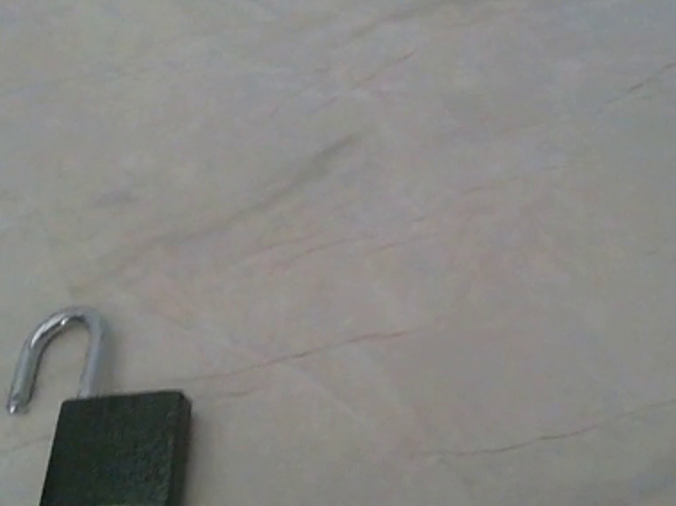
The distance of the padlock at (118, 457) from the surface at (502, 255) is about 105 millimeters.
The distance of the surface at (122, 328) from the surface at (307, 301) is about 51 millimeters.
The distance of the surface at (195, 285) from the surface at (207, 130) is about 60 millimeters.
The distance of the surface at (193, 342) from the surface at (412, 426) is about 62 millimeters.
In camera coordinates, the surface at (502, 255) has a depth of 180 millimeters.
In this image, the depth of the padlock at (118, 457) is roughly 152 millimeters.
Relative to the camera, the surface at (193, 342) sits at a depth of 180 millimeters.
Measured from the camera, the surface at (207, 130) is 228 millimeters away.
